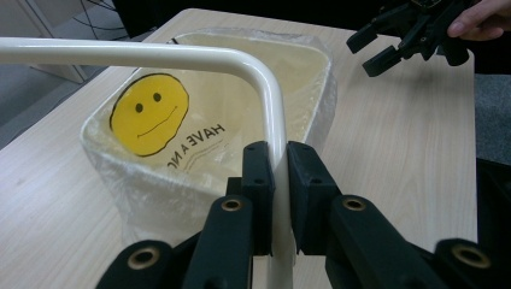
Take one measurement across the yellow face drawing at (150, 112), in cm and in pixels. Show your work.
Physical size ≈ 6.4 cm
Edges: (126, 88), (173, 135)
Size in the image = sqrt((173 - 126)^2 + (135 - 88)^2) = 66 px
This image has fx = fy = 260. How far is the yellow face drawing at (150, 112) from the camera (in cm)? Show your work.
Distance from the camera = focal length * physical size / size in the image = 260 * 6.4 / 66 = 25.2 cm
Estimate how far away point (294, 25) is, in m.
0.538
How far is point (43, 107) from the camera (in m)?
1.488
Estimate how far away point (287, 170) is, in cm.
9.9
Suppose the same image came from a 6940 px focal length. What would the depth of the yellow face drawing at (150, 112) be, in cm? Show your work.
Distance from the camera = focal length * physical size / size in the image = 6940 * 6.4 / 66 = 673.0 cm
